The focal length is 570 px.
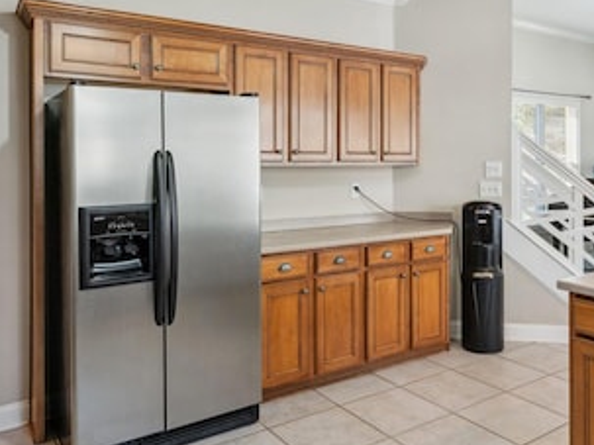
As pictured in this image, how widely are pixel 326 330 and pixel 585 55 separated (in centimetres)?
640

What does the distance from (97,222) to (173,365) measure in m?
0.79

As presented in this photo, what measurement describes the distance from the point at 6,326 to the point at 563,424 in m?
2.96

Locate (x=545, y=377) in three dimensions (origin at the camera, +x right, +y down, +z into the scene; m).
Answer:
(1.58, 0.96, 3.57)

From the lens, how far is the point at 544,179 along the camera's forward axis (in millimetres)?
4247

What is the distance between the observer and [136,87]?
127 inches

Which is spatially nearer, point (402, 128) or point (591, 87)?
point (402, 128)

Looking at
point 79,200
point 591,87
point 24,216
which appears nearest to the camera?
point 79,200

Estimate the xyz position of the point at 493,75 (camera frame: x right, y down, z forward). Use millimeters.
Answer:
(1471, -1098, 4005)

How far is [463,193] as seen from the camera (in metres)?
4.27

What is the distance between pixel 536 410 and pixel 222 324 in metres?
1.76

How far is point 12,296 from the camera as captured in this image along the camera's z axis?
329 cm

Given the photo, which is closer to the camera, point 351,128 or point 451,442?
point 451,442

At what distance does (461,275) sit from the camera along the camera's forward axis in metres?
4.08

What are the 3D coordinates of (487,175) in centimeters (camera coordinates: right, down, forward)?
(144, -36, 413)

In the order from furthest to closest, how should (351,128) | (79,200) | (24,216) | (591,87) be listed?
(591,87)
(351,128)
(24,216)
(79,200)

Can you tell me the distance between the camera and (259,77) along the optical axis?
11.6 feet

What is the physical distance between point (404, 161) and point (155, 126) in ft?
7.00

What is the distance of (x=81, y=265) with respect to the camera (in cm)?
272

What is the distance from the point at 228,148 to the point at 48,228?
3.39ft

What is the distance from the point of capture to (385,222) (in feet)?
14.6

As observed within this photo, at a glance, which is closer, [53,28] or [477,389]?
[53,28]

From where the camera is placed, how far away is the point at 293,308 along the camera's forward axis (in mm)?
3449
